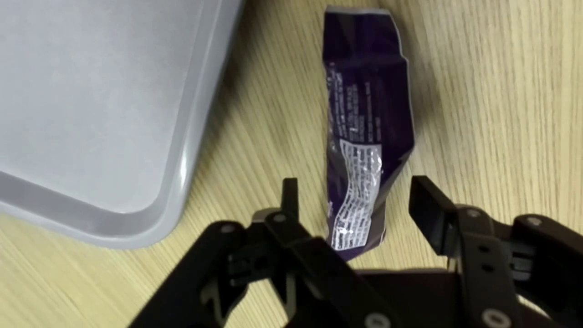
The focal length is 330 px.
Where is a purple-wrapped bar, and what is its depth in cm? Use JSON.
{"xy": [371, 140], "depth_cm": 14.7}
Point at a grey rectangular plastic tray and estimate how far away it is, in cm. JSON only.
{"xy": [112, 63], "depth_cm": 18.2}
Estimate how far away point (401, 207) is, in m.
0.21
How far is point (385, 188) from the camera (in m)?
0.17
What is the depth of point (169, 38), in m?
0.17
